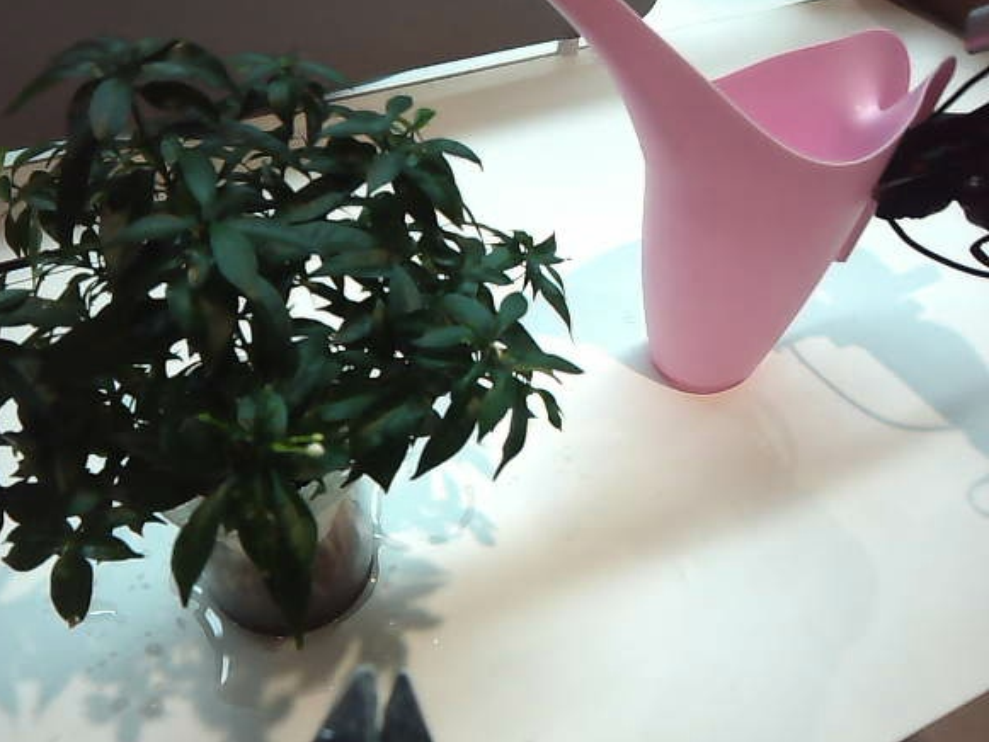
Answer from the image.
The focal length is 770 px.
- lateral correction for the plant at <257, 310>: left 4.3cm
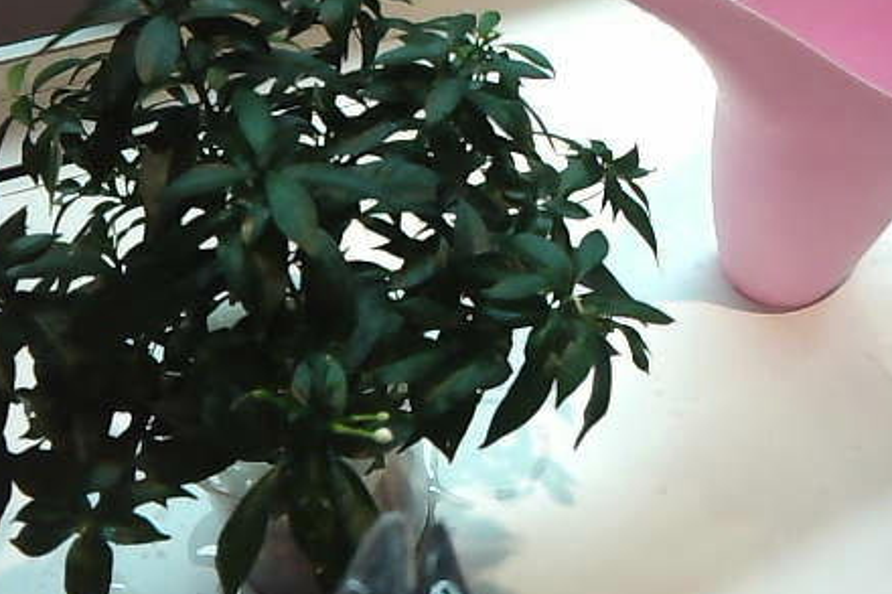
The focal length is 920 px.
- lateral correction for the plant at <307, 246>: left 3.7cm
